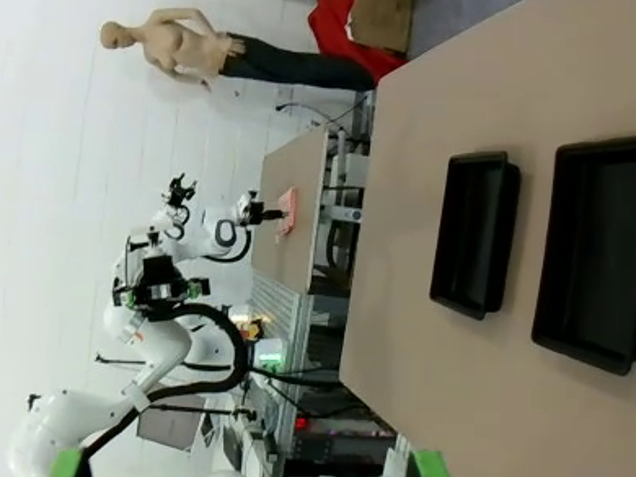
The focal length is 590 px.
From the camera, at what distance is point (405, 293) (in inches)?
35.45

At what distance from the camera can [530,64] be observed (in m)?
0.636

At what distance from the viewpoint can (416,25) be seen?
3150mm

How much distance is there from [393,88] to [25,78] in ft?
9.752

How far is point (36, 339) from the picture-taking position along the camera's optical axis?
3.292 m

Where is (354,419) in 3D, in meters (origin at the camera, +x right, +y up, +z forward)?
(0.167, -0.761, 2.394)

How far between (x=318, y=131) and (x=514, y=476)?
1.696 metres

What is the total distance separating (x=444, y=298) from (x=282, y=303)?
1575 mm

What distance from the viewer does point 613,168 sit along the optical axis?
0.491 meters

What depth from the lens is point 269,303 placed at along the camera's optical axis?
2476 millimetres

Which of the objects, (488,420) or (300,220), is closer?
(488,420)

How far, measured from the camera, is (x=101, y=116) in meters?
3.373

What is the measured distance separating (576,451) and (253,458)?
1.874 meters

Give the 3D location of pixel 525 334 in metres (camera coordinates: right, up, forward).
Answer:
(0.225, -0.098, 0.595)

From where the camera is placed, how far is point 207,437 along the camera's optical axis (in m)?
3.073

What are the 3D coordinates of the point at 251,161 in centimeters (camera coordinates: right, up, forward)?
(-41.4, 49.3, 369.9)

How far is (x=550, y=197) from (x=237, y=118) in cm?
323.9

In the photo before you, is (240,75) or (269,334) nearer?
(269,334)

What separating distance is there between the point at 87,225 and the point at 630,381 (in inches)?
133.25

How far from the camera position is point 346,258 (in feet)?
8.651

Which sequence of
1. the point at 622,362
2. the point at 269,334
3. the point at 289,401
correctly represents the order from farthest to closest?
the point at 269,334 > the point at 289,401 > the point at 622,362

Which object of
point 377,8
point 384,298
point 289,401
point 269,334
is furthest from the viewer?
point 377,8

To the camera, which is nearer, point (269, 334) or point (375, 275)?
point (375, 275)
